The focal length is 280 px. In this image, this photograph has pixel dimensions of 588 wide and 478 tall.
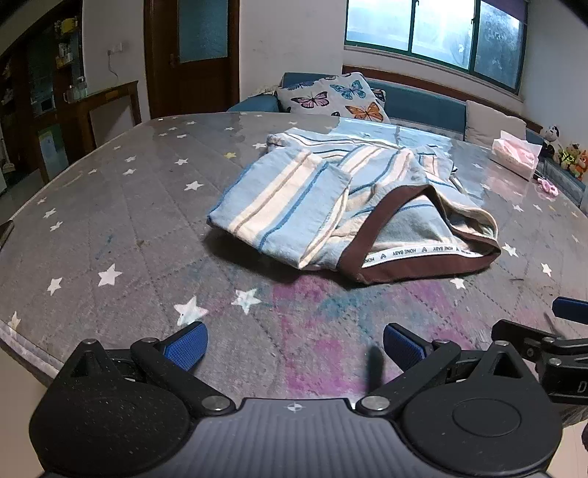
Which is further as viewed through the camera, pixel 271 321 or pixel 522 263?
pixel 522 263

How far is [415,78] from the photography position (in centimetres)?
179.7

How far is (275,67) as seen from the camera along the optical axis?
5.578 feet

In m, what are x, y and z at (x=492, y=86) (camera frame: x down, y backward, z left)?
(-1.776, -1.813, -2.027)

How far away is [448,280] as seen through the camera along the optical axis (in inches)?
8.16

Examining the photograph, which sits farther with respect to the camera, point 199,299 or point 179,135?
point 179,135

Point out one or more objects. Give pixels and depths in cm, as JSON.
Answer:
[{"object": "grey star-print table", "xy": [121, 221], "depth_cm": 26.1}]

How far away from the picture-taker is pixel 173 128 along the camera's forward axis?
0.55 meters

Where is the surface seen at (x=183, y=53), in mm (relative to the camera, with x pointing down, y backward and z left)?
(-1925, -1845, 1040)

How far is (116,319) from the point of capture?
0.550 ft

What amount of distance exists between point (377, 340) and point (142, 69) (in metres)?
2.70

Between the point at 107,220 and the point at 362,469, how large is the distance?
333 millimetres

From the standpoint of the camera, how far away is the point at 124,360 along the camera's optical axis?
84mm

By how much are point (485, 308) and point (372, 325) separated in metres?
0.11

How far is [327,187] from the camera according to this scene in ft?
0.85

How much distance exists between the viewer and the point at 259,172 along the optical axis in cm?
23.5

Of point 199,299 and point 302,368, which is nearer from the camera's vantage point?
point 302,368

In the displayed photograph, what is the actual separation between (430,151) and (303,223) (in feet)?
1.03
